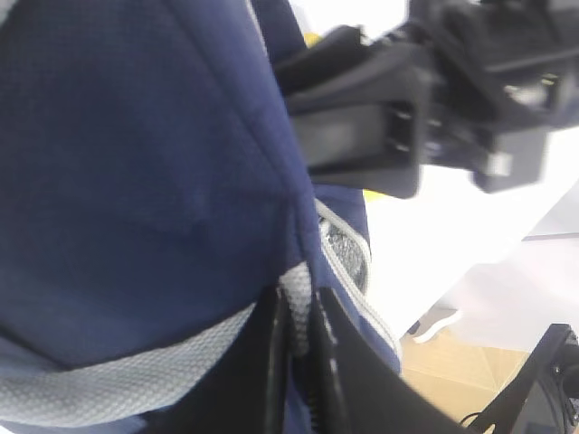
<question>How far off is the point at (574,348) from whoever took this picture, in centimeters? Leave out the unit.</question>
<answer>60.1</answer>
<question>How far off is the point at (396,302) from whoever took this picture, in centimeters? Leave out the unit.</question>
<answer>43.8</answer>
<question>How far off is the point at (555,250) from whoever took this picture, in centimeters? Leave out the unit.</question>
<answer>114.4</answer>
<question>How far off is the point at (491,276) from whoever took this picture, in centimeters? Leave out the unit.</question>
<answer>132.9</answer>
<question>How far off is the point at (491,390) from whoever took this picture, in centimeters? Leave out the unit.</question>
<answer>182.4</answer>
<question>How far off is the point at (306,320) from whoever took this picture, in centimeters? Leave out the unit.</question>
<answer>10.8</answer>
